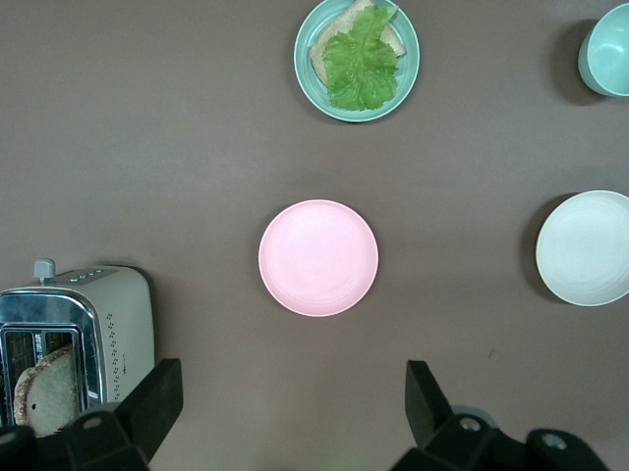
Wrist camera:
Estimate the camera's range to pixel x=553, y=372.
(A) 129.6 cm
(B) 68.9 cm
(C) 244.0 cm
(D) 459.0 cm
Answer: B
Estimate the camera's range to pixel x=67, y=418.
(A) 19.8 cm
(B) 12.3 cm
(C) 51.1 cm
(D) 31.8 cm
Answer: C
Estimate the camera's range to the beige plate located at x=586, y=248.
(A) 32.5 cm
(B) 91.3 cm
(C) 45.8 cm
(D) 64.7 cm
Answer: D
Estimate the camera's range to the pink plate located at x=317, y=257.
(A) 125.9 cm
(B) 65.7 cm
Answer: B
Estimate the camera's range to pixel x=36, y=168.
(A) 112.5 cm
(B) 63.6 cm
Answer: B
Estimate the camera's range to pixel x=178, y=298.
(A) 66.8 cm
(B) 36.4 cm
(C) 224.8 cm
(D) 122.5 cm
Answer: A
